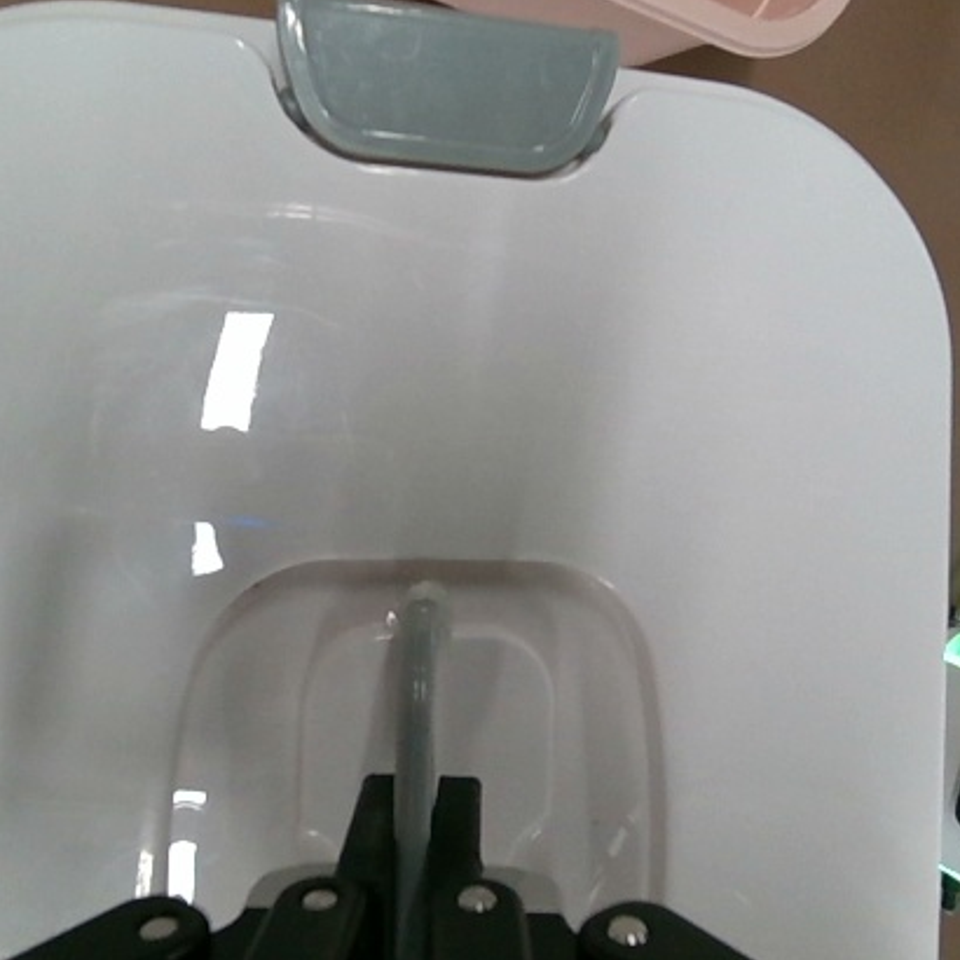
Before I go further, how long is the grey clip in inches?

roughly 2.2 in

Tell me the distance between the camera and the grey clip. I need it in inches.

roughly 6.3 in

